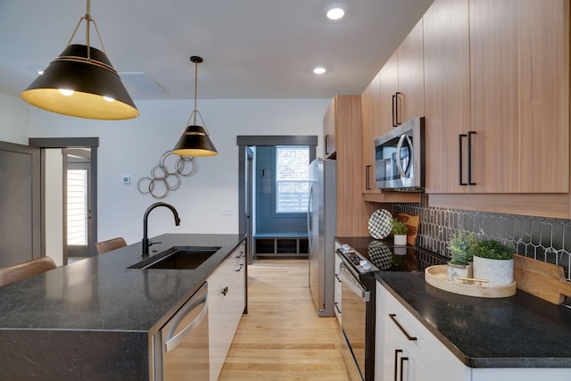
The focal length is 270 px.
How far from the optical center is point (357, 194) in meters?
2.70

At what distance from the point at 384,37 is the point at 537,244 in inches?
76.6

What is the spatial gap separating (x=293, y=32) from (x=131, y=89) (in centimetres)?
240

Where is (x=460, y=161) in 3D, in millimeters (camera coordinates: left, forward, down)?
(-735, 1124, -123)

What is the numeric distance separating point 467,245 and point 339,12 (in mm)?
1772

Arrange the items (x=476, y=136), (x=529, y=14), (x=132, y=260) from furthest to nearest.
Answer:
1. (x=132, y=260)
2. (x=476, y=136)
3. (x=529, y=14)

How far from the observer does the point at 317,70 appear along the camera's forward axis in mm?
2939

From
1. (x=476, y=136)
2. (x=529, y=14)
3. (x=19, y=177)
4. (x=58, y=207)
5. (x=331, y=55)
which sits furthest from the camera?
(x=58, y=207)

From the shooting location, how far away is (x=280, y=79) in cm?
319

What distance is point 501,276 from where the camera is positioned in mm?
1151

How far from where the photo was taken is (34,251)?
3.83 metres

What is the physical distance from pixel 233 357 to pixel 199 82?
295 centimetres

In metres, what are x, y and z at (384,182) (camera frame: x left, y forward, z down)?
(-0.72, 1.95, -0.06)

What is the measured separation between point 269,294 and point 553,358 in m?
2.87

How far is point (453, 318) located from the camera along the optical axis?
37.8 inches

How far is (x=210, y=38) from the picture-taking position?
234 cm

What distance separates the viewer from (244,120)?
12.8 feet

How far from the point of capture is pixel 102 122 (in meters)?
3.90

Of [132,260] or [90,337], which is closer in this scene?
[90,337]

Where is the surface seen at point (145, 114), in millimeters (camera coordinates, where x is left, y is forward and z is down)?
(2035, 3908, -1105)

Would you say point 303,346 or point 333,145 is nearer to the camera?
point 303,346

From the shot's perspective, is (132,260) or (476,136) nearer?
(476,136)

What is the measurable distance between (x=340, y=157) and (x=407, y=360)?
1.90m
